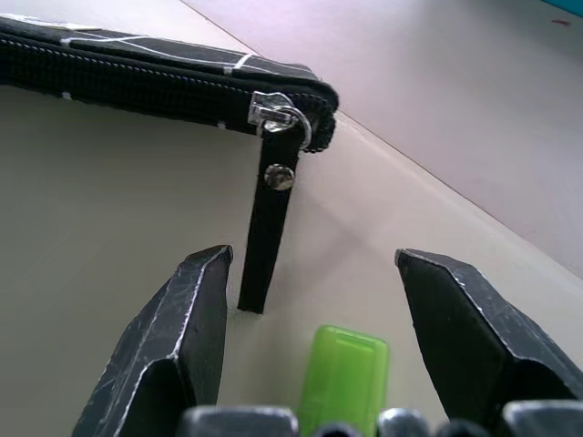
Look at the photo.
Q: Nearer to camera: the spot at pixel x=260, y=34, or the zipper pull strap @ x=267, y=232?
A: Closer: the zipper pull strap @ x=267, y=232
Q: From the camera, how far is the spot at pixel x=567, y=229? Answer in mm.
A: 144 mm from the camera.
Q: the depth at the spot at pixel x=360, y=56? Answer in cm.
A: Around 18.8 cm.
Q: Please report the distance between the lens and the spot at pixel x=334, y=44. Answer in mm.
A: Looks like 192 mm.
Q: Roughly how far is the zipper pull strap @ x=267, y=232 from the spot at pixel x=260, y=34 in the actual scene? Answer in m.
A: Around 0.137 m.
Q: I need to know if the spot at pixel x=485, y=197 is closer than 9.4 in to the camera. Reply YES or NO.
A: YES
